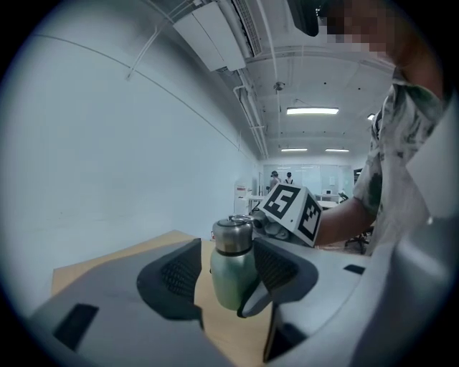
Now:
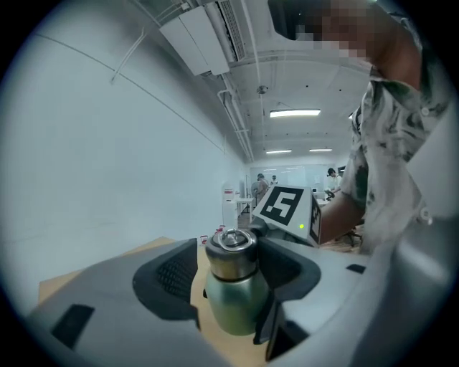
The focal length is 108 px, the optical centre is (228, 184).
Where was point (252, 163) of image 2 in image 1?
[266, 160]
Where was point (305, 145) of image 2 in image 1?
[321, 144]
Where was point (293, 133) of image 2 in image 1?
[310, 131]
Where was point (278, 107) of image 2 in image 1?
[295, 104]
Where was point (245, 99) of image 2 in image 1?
[261, 95]
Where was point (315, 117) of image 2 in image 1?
[333, 116]
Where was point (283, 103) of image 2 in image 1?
[300, 100]
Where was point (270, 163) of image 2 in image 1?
[284, 161]
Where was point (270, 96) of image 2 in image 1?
[286, 92]
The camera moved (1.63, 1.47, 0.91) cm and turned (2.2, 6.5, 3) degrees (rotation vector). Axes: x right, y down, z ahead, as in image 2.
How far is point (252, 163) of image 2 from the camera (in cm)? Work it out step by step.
In image 1: (266, 160)
Lens distortion: small
Corrected for the turn = (266, 160) rotated by (-2.2, -6.5, -3) degrees = (251, 163)
Parallax in x = 251 − 252 = -1 px, too small to triangulate
Depth ≈ 581.4 cm
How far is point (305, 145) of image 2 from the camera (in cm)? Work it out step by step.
In image 1: (321, 144)
Lens distortion: too large to triangulate
Depth ≈ 516.0 cm
